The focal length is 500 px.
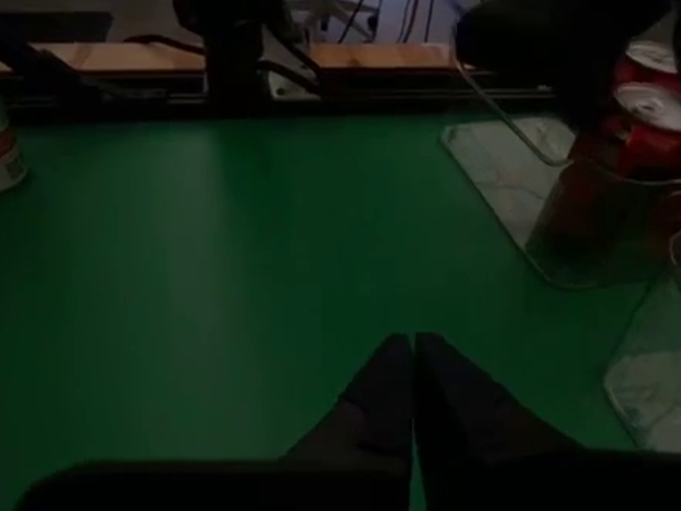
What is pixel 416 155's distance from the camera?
0.484 metres

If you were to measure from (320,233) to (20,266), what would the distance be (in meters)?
0.213

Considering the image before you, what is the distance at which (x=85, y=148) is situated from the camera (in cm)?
45.5

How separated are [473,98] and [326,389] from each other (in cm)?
40.2

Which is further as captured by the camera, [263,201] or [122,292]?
[263,201]

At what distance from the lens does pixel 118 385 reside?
28.7cm

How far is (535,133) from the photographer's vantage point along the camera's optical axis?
523 millimetres

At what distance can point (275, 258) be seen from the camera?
370 millimetres

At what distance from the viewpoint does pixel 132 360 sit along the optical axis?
0.300m

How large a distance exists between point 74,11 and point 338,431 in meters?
2.955

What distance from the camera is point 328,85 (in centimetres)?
54.2

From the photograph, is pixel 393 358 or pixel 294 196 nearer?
pixel 393 358

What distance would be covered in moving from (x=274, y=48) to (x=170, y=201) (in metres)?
0.215

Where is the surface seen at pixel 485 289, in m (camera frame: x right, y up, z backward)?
(0.106, -0.025, -0.361)

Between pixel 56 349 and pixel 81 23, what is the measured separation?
2549 mm

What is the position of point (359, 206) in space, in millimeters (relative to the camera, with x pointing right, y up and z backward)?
(16, 41, -421)

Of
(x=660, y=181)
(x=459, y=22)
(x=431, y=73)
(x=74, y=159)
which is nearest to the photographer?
(x=459, y=22)

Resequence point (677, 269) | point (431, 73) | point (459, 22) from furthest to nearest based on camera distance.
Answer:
point (431, 73), point (677, 269), point (459, 22)

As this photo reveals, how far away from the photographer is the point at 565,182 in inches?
13.68

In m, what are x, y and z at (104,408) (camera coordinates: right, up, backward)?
(-0.132, -0.085, -0.276)

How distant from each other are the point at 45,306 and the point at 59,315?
0.013 m

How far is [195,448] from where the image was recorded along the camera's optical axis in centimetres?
26.3

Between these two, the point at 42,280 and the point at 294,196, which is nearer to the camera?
the point at 42,280
